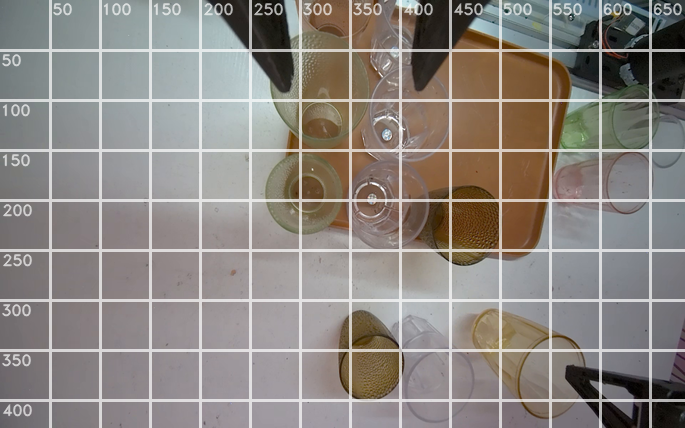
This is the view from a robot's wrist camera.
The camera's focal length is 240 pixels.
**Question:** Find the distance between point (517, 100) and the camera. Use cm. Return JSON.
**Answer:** {"estimate_cm": 34.5}

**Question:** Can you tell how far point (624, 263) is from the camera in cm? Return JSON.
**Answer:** {"estimate_cm": 40.9}

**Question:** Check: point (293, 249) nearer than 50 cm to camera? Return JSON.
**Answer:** {"estimate": true}

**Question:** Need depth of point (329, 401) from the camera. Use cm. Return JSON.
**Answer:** {"estimate_cm": 34.4}

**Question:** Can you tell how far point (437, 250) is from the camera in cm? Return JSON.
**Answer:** {"estimate_cm": 24.0}

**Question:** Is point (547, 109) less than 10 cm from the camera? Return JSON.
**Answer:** {"estimate": false}

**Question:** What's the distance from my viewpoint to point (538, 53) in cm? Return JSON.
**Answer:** {"estimate_cm": 33.4}

